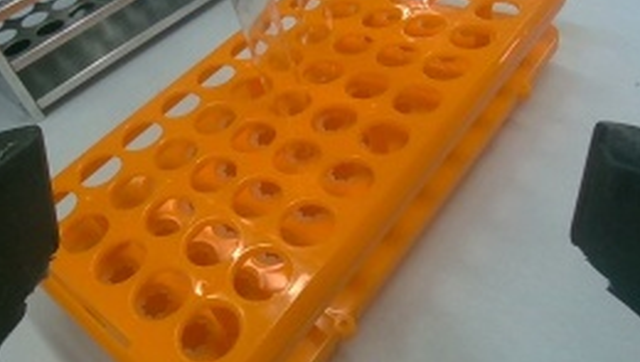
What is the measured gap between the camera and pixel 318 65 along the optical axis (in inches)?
9.16

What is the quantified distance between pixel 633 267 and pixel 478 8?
18.4 cm

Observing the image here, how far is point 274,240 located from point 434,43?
0.371ft

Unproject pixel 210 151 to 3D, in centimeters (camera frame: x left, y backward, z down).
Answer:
(4.2, -20.3, -1.1)

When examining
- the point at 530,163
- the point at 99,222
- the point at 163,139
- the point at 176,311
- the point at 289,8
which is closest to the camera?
the point at 176,311

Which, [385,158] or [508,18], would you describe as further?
[508,18]

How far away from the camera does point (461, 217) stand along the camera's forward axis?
226 millimetres

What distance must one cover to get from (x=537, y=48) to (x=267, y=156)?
141 mm

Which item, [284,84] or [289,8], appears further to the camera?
[289,8]

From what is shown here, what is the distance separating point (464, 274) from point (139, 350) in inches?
4.72

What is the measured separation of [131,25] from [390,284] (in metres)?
0.250

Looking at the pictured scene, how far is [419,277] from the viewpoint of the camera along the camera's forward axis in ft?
0.689

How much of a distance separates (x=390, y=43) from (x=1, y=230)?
0.190 meters

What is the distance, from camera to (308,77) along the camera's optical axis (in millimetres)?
232

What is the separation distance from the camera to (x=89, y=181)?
23.0 cm

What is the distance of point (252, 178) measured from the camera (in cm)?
19.1

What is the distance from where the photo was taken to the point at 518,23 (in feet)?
0.739

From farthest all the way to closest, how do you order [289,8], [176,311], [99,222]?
[289,8] → [99,222] → [176,311]

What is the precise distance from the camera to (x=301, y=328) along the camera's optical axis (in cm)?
15.7

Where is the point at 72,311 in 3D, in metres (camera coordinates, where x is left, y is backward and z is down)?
(0.079, -0.167, 0.042)

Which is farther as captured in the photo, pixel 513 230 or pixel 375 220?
pixel 513 230

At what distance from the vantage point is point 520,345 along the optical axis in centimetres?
18.8

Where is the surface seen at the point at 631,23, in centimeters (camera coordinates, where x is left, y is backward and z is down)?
(-16.4, -29.1, -8.4)
